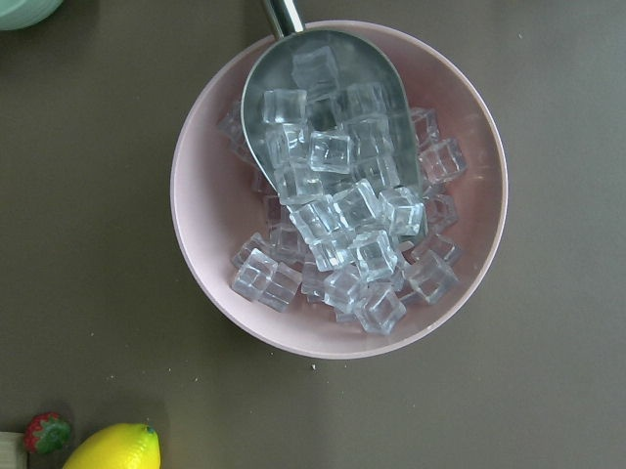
(1) Would the surface at <203, 99> be more than 0.1 m from the camera in this shot?
1: Yes
2: No
Solution: 1
(2) Give me the range from the camera to the surface at <550, 285>.
1: 1.088 m
2: 0.612 m
3: 0.344 m
Solution: 3
(3) What is the distance between the camera and the surface at <560, 268>?
1: 0.727 m
2: 0.162 m
3: 1.542 m
4: 0.343 m
Solution: 4
(4) how far apart the surface at <203, 99> and the surface at <294, 250>
1: 0.295 m
2: 0.112 m
3: 0.182 m
4: 0.069 m
Solution: 2
(5) The surface at <294, 250> is how far from the camera?
1: 0.306 m
2: 0.162 m
Solution: 1
